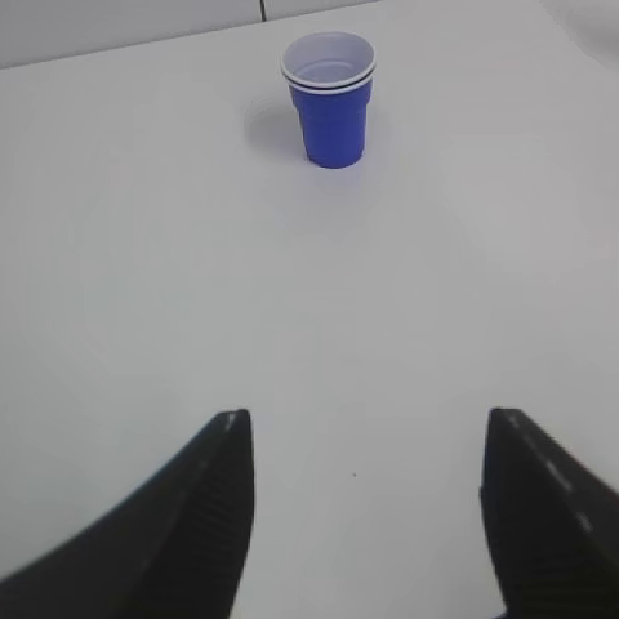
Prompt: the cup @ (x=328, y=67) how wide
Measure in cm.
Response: about 5.7 cm

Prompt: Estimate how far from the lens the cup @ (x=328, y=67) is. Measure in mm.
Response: about 511 mm

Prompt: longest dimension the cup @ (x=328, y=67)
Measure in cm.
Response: about 10.4 cm

